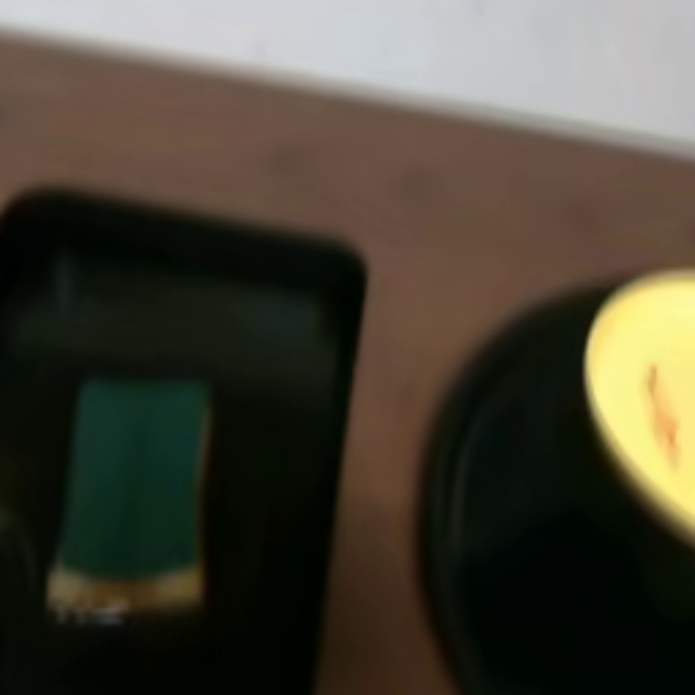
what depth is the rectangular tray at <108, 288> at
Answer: Roughly 0.467 metres
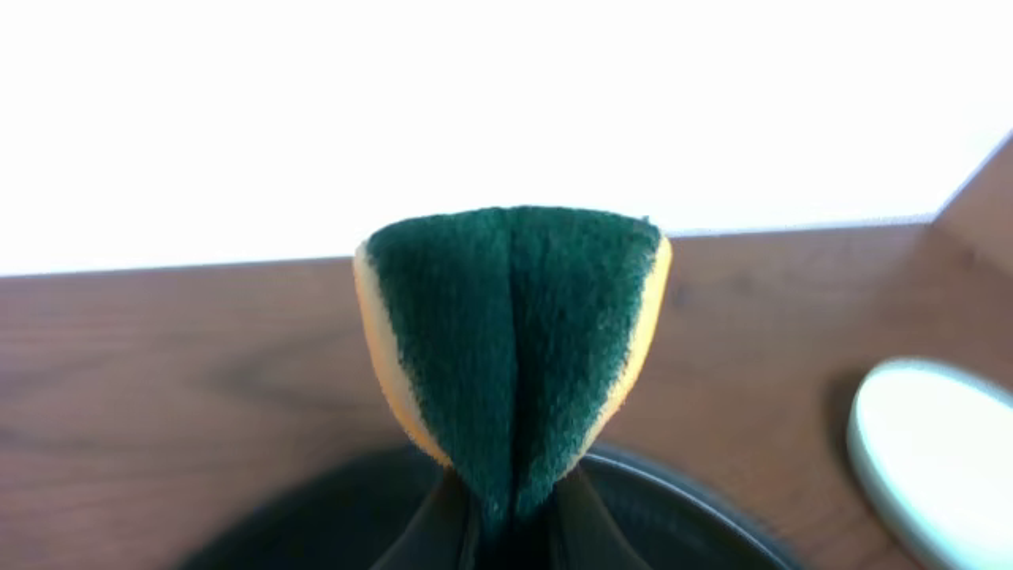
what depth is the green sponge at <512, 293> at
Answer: Roughly 0.078 metres
